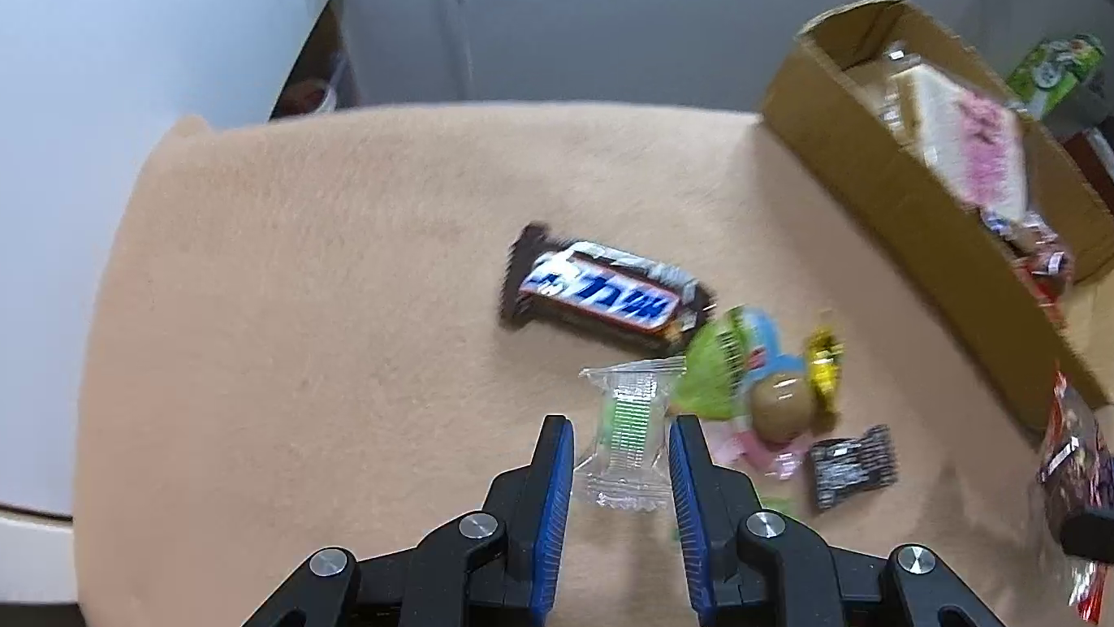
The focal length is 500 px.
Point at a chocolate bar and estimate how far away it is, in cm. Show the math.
Pixel: (641, 302)
Edge pixels: (599, 334), (619, 249)
Apparent span = sqrt((619 - 599)^2 + (334 - 249)^2) = 87 px
Real span ≈ 3.3 cm
Distance = focal length * real span / apparent span = 500 * 3.3 / 87 = 19.0 cm
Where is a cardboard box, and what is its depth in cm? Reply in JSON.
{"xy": [822, 101], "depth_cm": 21.3}
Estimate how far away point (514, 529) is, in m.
0.08
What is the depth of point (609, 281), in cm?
18.2
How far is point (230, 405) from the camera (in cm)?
15.3
